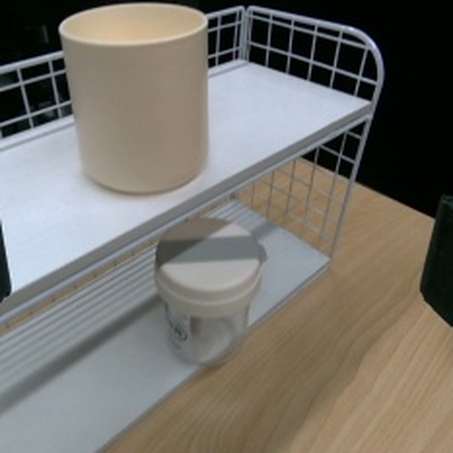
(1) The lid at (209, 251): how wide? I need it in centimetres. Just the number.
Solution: 7
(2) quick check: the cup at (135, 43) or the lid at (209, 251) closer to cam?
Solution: cup
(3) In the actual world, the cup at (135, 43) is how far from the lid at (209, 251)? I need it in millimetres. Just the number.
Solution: 165
